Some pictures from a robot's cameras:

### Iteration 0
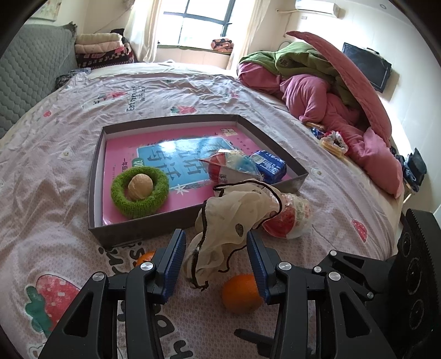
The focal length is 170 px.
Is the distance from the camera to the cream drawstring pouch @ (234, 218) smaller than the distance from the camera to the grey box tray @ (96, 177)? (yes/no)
Yes

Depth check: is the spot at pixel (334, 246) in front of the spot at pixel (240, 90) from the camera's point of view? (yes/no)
Yes

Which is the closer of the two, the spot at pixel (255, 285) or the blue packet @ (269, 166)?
The spot at pixel (255, 285)

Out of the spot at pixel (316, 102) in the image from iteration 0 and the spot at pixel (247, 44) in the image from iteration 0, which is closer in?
The spot at pixel (316, 102) in the image from iteration 0

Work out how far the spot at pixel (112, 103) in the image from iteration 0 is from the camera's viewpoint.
37.1 cm


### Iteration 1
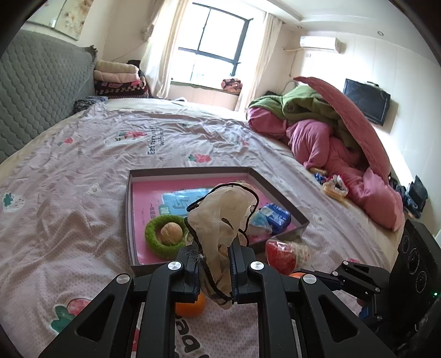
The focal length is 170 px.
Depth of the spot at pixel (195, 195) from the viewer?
33.8 cm

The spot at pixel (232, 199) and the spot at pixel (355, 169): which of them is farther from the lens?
The spot at pixel (355, 169)


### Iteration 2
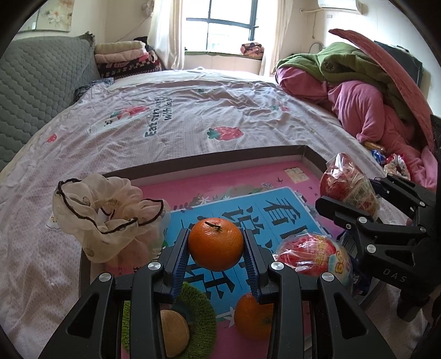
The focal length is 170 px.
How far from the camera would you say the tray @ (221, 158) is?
21.7 cm

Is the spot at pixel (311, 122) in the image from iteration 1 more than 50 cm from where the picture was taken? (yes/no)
Yes

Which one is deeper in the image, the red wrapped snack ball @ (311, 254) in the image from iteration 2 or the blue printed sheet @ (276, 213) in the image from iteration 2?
The blue printed sheet

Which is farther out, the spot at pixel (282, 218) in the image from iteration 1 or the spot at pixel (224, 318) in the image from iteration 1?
The spot at pixel (282, 218) in the image from iteration 1

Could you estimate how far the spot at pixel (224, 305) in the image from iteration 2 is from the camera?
10.9 cm

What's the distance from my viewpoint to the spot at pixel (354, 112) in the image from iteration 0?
52.0 cm

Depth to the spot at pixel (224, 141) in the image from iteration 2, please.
29.1 cm

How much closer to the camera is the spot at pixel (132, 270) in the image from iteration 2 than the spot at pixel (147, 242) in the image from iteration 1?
7.8 cm

